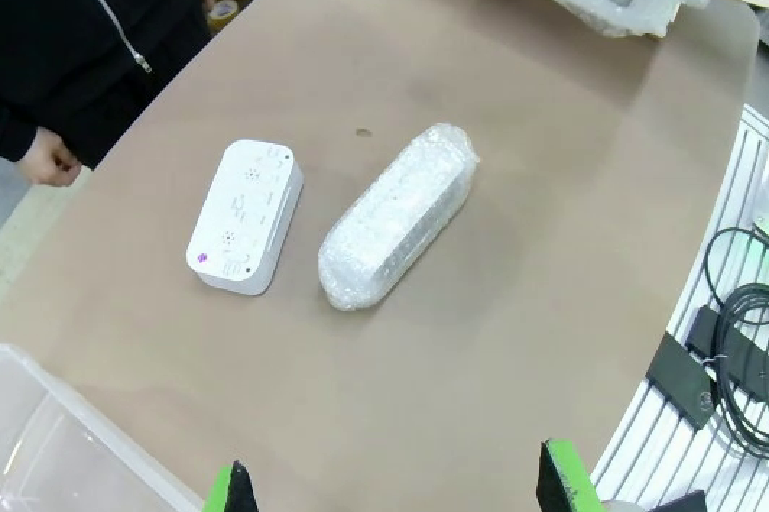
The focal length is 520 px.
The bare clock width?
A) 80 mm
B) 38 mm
A
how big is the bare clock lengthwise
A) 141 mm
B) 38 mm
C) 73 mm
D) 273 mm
A
